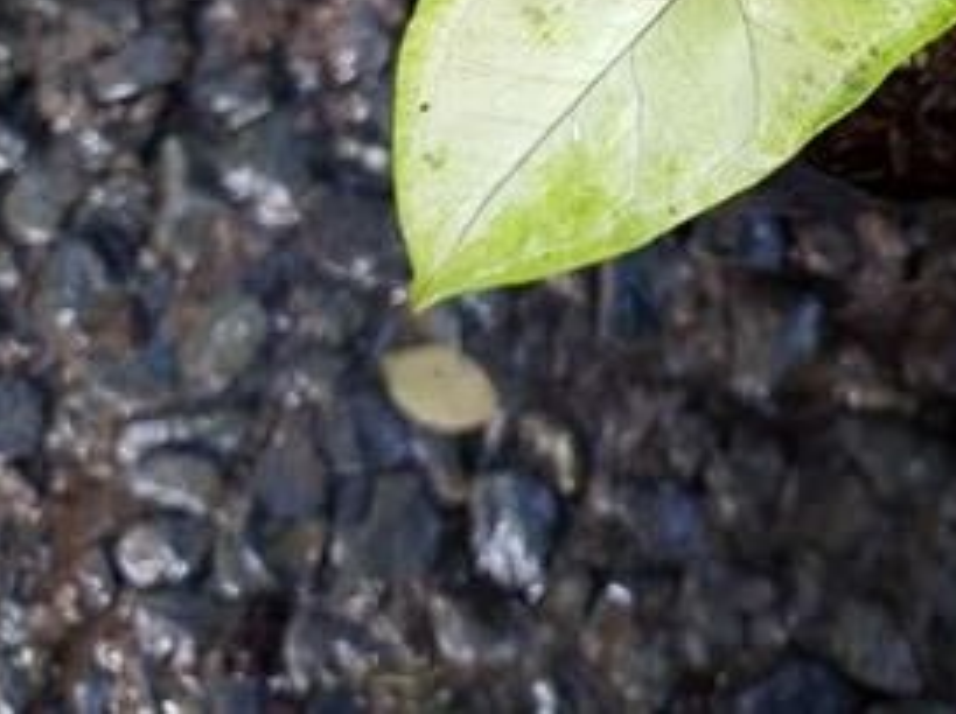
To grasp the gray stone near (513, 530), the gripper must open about 12 mm.
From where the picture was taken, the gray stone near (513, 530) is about 540 mm away.
